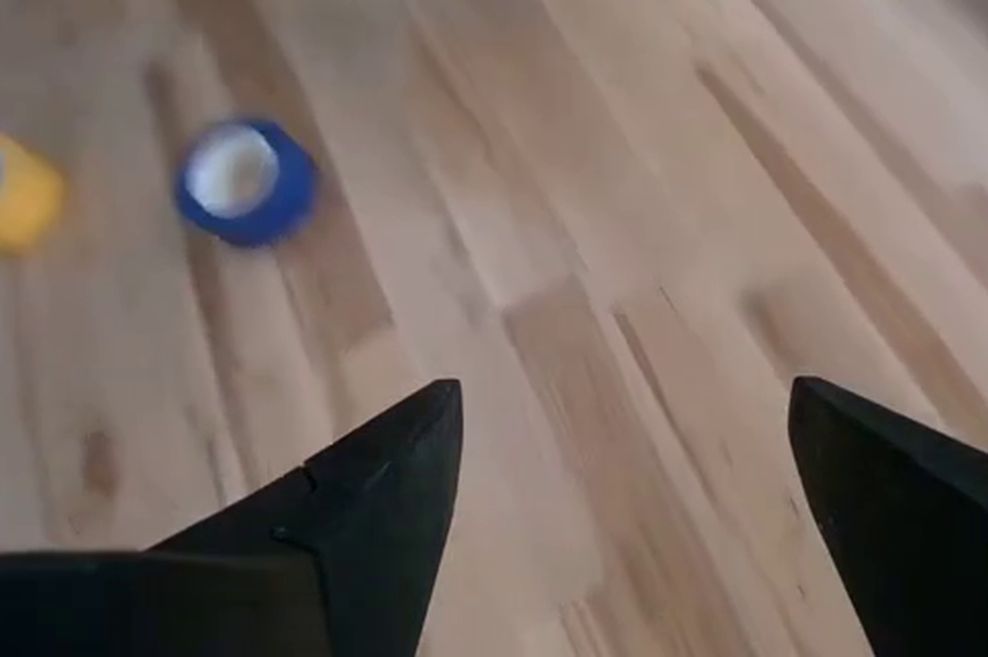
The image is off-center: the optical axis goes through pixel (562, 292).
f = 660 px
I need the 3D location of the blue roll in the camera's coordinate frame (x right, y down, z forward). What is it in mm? (-170, -57, 341)
